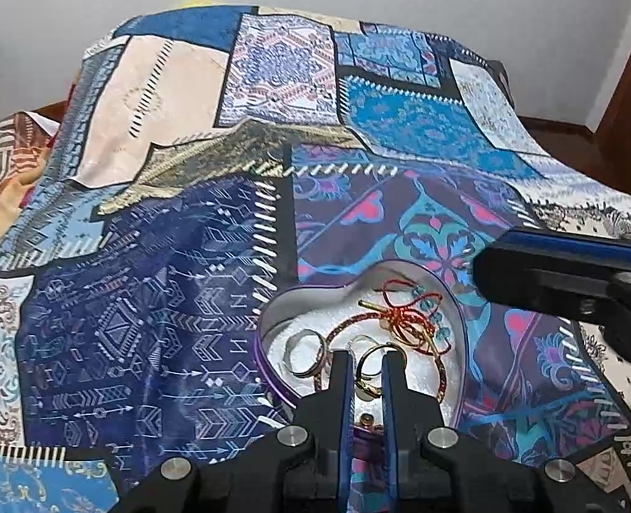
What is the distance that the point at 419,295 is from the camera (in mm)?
185

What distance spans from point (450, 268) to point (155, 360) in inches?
6.88

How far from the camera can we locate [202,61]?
1.609ft

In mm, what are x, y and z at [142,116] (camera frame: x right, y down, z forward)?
(-216, -168, 408)

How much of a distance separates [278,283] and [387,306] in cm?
6.1

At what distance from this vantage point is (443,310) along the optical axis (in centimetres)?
17.6

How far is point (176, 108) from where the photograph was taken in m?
0.438

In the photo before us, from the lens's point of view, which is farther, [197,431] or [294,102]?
[294,102]

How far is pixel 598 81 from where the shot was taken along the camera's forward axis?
1.480 m

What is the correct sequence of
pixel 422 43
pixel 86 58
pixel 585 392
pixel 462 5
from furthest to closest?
pixel 462 5 → pixel 422 43 → pixel 86 58 → pixel 585 392

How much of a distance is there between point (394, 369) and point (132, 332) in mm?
137

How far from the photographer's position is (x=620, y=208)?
1.039 ft

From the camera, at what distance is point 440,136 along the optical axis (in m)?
0.478

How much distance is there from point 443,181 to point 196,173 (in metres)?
0.203

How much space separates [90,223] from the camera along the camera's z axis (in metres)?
0.254

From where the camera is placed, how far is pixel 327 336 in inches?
6.64

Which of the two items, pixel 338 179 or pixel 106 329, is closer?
pixel 106 329

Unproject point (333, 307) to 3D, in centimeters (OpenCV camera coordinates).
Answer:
(0.8, 2.5, 18.2)

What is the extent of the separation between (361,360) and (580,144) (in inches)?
86.38

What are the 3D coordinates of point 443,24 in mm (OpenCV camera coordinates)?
(467, -920, 1226)

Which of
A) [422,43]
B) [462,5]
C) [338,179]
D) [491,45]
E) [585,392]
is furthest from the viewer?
[491,45]

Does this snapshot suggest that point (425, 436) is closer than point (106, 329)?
Yes

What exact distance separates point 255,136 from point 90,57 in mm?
354
